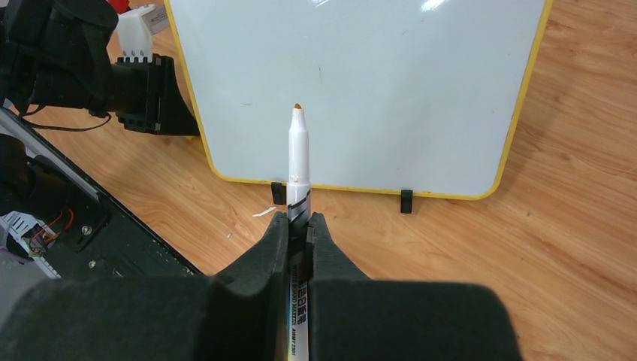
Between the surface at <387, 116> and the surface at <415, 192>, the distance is 0.100 metres.
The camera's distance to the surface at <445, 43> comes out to 0.283 metres.
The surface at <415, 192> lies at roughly 0.377 metres from the camera.
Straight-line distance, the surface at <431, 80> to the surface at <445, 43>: 0.033 metres.
